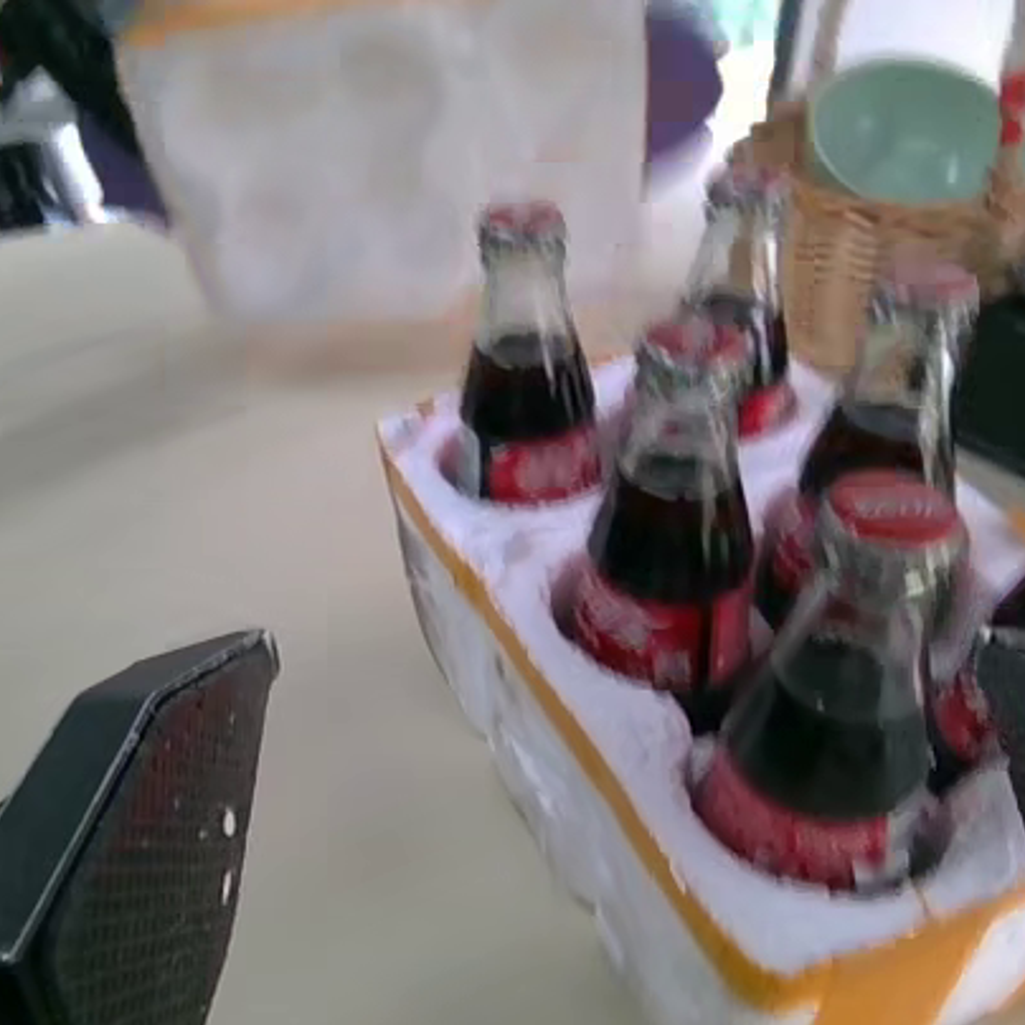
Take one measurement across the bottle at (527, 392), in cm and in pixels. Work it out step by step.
Actual size ≈ 9.3 cm
Edges: (527, 204), (527, 503)
Size in pixels = 503 - 204 = 299 px
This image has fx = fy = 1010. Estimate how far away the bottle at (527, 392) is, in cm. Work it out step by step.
Distance from the camera = focal length · actual size / size in pixels = 1010 · 9.3 / 299 = 31.4 cm
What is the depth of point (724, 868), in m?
0.222
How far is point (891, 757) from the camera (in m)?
0.210
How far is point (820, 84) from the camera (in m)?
0.597
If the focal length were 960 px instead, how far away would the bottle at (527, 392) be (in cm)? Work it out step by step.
Distance from the camera = focal length · actual size / size in pixels = 960 · 9.3 / 299 = 29.9 cm
